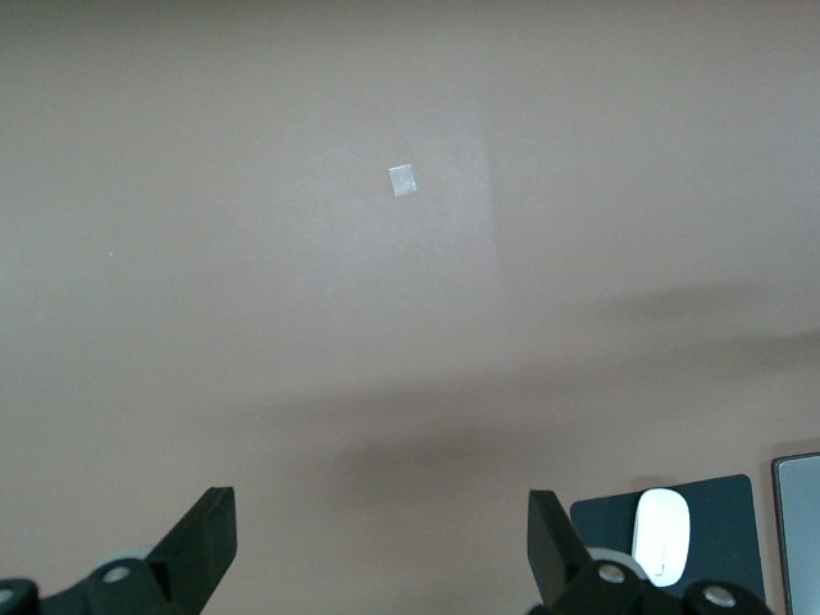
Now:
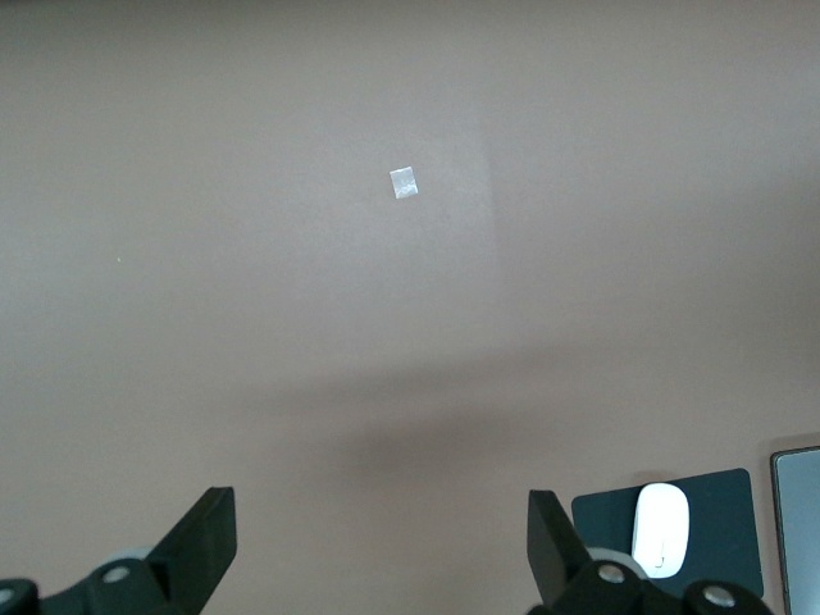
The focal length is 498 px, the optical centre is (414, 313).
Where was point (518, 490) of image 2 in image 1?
[516, 494]
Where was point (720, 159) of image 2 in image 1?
[721, 161]
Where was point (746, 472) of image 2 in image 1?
[747, 477]
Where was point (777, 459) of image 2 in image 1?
[778, 465]
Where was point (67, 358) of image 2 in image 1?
[55, 355]
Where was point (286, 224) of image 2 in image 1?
[282, 221]
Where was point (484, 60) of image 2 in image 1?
[485, 59]
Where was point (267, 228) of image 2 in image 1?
[263, 224]
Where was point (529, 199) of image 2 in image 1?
[529, 198]
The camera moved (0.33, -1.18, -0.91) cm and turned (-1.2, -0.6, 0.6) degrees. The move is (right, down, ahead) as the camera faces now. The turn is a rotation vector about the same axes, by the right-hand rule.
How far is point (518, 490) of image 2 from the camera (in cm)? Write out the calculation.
Match in image 1: (516, 494)
Lens distortion: small
Corrected for the turn = (516, 494) rotated by (1.2, 0.6, -0.6) degrees = (523, 482)
Shift in y = 482 - 490 = -8 px, too small to triangulate
Depth ≈ 56.6 cm
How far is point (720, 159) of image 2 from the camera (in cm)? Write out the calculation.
Match in image 1: (721, 161)
Lens distortion: small
Corrected for the turn = (721, 161) rotated by (1.2, 0.6, -0.6) degrees = (729, 145)
Shift in y = 145 - 159 = -14 px
Pixels from centre = 145 - 313 = -168 px
Depth = (focal length × move down - pixels from centre × move ahead) / shift = (498 × (-1.18) - (-168) × (-0.91)) / (-14) = (-587.64 - 152.88) / (-14) = -740.52 / (-14) = 52.9 cm
